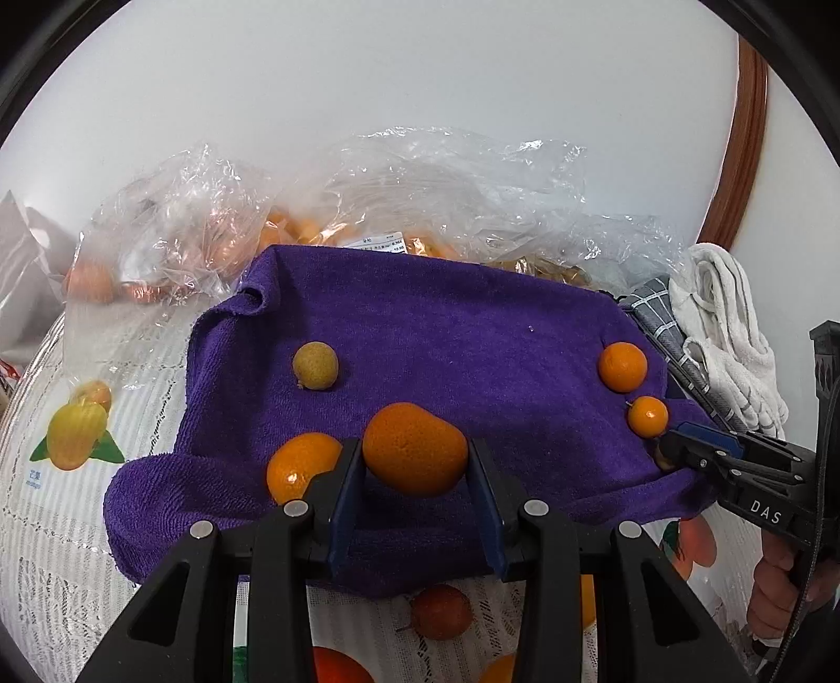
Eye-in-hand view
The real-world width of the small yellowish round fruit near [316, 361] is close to 2.4 centimeters.
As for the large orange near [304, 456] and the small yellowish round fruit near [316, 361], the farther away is the small yellowish round fruit.
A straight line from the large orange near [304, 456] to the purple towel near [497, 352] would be 16.2 centimeters long.
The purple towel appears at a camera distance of 23.1 centimeters.
